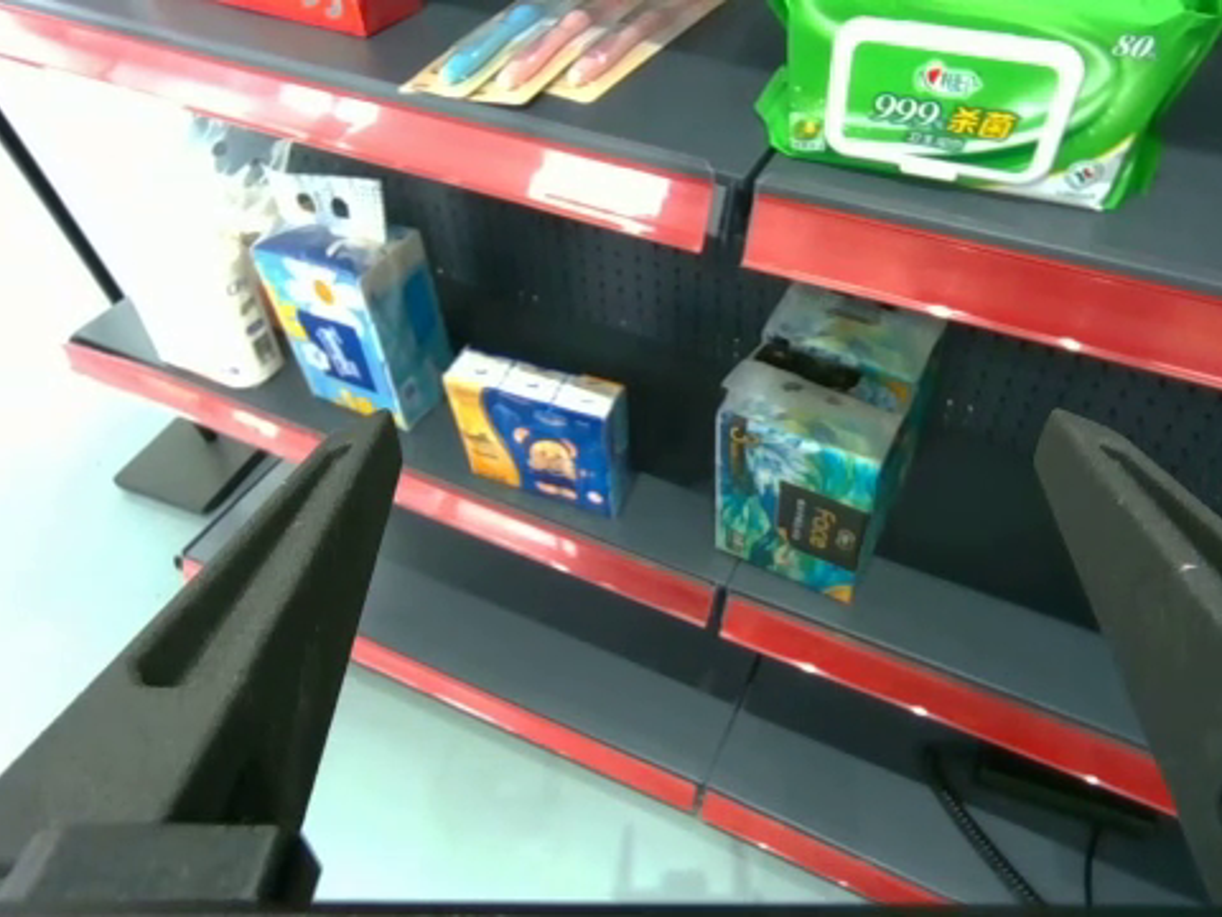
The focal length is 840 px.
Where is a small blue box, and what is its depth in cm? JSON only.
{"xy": [347, 289], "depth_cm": 74.4}
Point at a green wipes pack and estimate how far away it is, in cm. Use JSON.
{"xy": [981, 92], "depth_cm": 39.2}
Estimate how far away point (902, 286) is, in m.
0.430
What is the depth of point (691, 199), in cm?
45.7
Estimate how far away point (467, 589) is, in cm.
113.7
